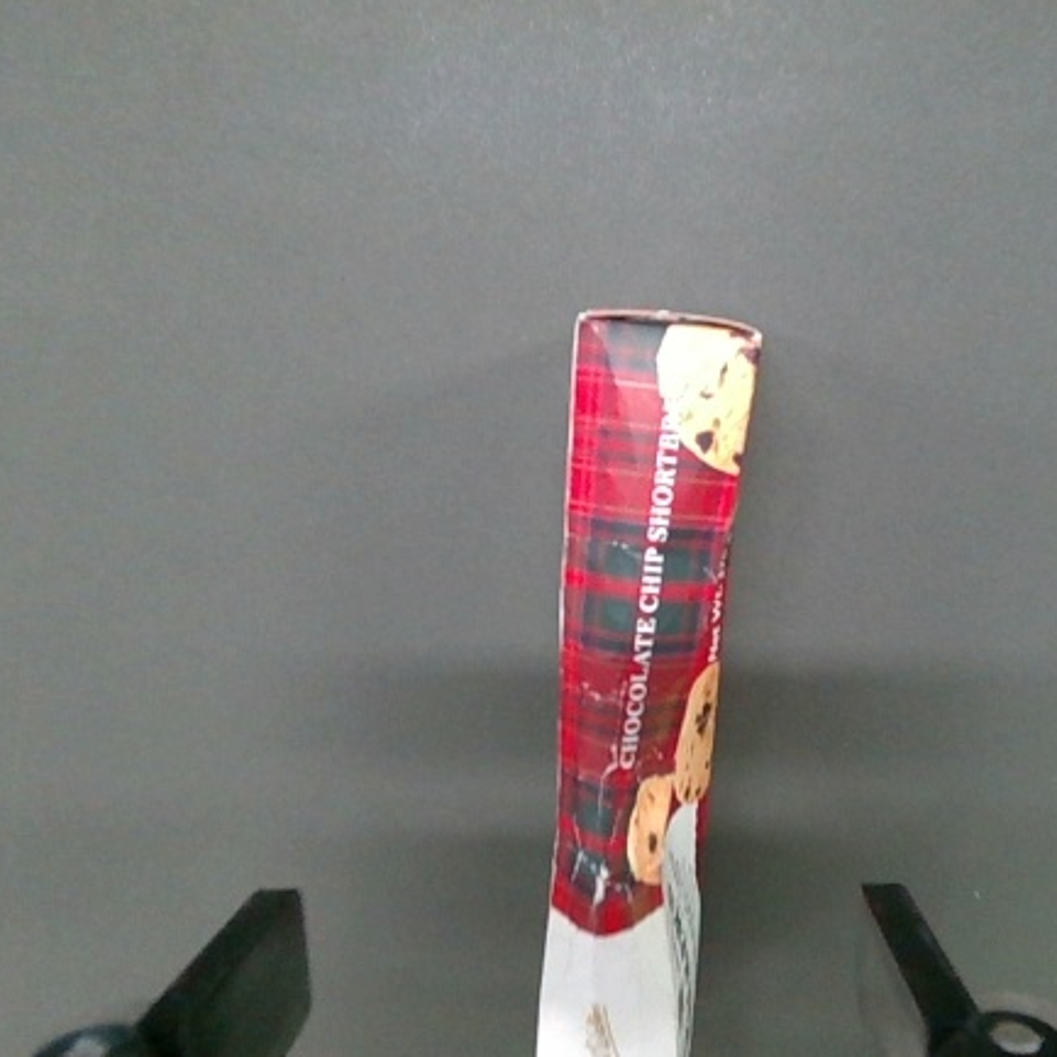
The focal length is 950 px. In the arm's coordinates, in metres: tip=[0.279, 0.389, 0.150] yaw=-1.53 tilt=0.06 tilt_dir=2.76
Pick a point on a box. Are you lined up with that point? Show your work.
Box: pixel (650, 648)
Spot straight below the gripper: (599, 739)
Offset right in the picture ~ 0.013 m
Offset up in the picture ~ 0.023 m
Picture right, in the arm's axes = (cos(yaw), sin(yaw)) = (cos(-1.53), sin(-1.53)) = (0.041, -0.999)
Picture up, in the arm's axes = (-sin(yaw), cos(yaw)) = (0.999, 0.041)
Move = offset right * picture right + offset up * picture up = 0.013 * (0.041, -0.999) + 0.023 * (0.999, 0.041) = (0.024, -0.012) m
Target = tip + move = (0.279, 0.389) + (0.024, -0.012) = (0.303, 0.377) m
Length of the move = sqrt(0.024**2 + (-0.012)**2) = 0.027 m
Lined up (within 0.02 m)? 0.027 >= 0.02, so no
